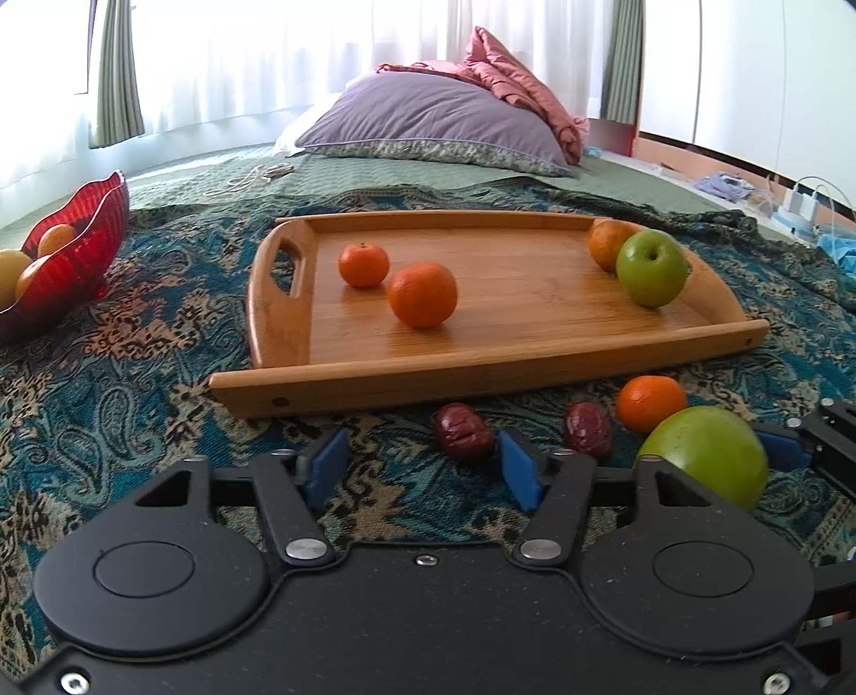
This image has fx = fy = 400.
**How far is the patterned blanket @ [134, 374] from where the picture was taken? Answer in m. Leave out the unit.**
0.193

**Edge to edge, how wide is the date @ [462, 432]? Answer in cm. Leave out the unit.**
2.8

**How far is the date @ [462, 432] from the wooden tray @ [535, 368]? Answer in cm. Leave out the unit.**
5.4

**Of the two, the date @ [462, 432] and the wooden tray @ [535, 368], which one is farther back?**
wooden tray

